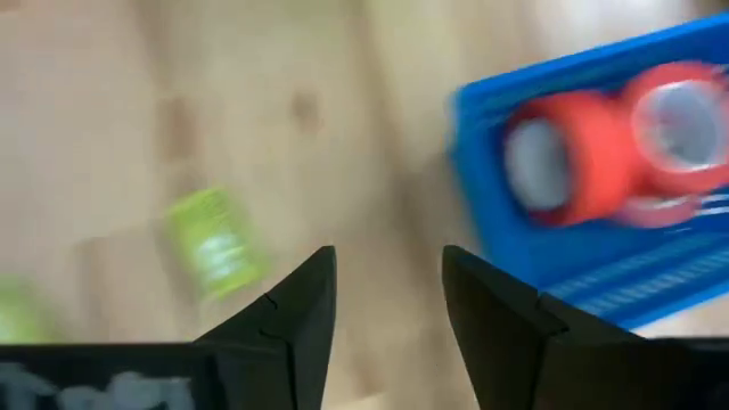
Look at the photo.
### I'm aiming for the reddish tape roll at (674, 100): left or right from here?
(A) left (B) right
(B) right

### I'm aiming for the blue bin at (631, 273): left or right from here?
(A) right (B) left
(A) right

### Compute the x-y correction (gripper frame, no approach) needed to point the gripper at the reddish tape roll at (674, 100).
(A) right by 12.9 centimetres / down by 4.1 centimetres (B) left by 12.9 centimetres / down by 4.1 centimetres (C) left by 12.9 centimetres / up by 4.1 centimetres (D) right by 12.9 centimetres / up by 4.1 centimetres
(D) right by 12.9 centimetres / up by 4.1 centimetres

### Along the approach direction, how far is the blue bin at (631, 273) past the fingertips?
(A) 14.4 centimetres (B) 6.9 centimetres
(B) 6.9 centimetres

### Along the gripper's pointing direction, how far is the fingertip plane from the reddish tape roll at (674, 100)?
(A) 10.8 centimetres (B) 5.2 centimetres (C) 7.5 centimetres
(C) 7.5 centimetres

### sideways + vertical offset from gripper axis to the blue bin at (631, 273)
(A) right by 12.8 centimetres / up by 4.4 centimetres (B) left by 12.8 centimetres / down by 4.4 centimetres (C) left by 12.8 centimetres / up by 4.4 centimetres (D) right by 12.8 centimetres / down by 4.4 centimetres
(D) right by 12.8 centimetres / down by 4.4 centimetres

